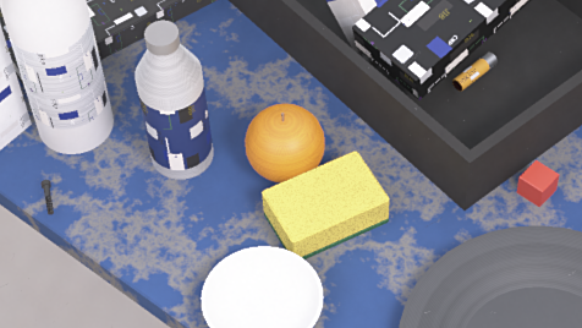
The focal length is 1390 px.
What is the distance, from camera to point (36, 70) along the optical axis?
126.2 cm

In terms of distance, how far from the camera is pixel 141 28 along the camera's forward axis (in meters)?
1.44

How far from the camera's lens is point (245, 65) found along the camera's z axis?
1.42 metres

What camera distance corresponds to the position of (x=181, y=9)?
145.1cm

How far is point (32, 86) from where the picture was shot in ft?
4.22

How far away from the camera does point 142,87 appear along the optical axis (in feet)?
4.08

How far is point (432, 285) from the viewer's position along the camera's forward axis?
1232mm

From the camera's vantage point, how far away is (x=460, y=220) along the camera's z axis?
1295mm
